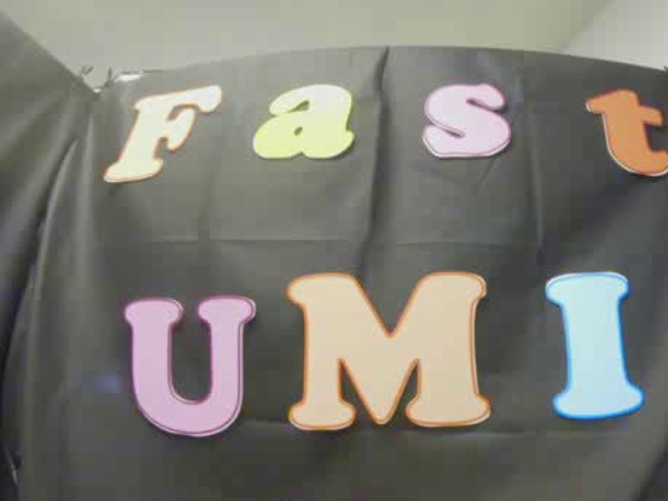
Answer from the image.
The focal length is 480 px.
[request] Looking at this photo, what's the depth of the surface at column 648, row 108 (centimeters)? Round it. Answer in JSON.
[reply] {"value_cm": 92}
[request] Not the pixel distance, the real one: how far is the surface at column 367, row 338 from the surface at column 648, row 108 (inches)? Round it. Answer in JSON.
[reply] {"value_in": 36}
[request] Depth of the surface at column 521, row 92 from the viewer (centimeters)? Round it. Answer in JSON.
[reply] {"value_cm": 100}
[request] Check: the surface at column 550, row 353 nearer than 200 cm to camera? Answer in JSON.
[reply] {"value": true}
